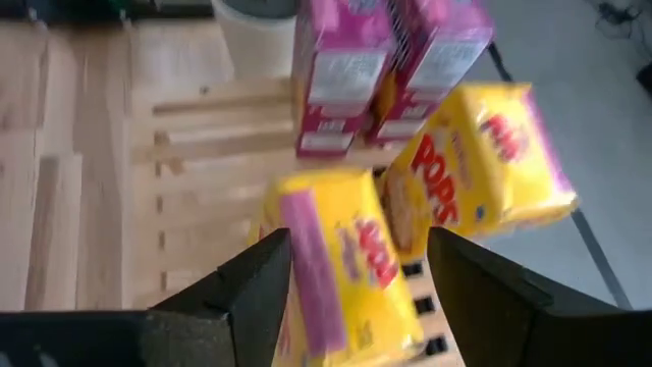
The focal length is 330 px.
Relative to the pink cereal box @ 342,37, is the yellow cereal box @ 474,178 on the left or the right in the image?

right

i'm wondering: would 50 mm forward leave the fingertips short of the pink cereal box @ 342,37?

yes

To get the yellow cereal box @ 474,178 onto the pink cereal box @ 342,37, is the required image direction down or up?

up

